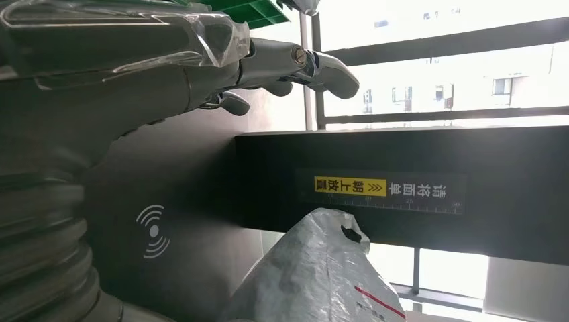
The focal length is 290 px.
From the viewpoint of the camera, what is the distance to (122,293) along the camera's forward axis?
0.263 metres
